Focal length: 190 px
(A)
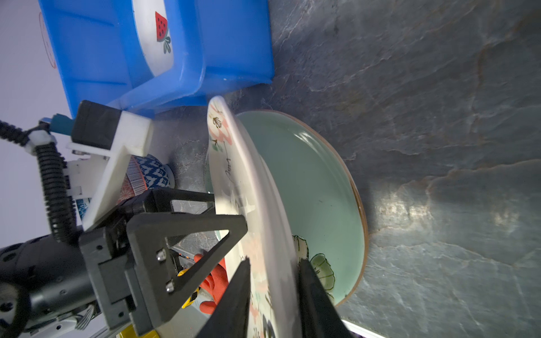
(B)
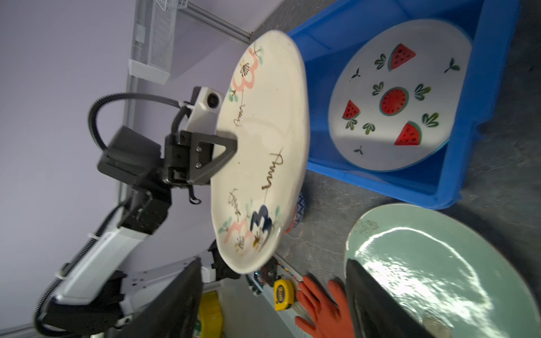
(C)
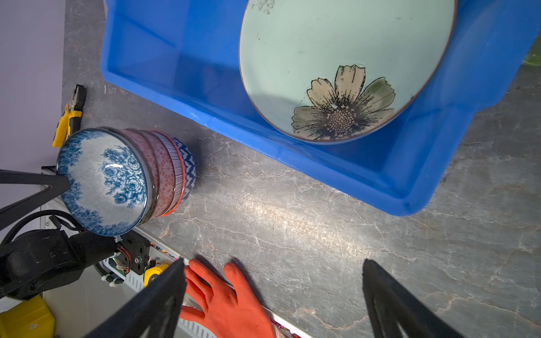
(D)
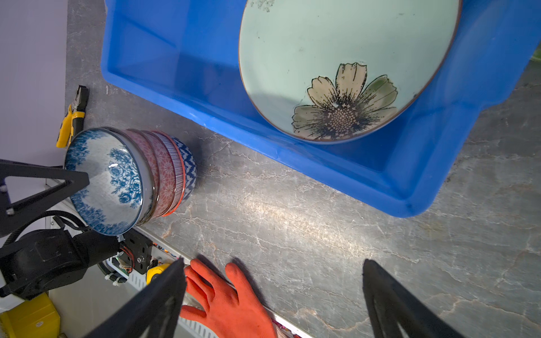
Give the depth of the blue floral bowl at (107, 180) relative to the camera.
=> About 255 millimeters.
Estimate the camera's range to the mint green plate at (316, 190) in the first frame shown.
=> Roughly 167 millimeters.
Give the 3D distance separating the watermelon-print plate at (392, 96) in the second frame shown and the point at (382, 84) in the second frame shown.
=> That's roughly 27 millimeters.
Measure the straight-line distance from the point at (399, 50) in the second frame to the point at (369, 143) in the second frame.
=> 133 millimeters
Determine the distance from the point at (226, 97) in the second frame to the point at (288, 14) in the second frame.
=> 482 millimeters
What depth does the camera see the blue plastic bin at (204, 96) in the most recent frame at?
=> Looks like 291 millimeters.
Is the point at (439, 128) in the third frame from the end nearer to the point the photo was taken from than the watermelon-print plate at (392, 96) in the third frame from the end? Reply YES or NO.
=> YES
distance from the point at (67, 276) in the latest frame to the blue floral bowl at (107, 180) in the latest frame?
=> Estimated: 191 millimeters.
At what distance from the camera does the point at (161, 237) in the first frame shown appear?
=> 121 millimeters, roughly.
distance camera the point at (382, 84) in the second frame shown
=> 296 millimeters from the camera.
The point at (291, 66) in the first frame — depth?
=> 166 millimeters from the camera.
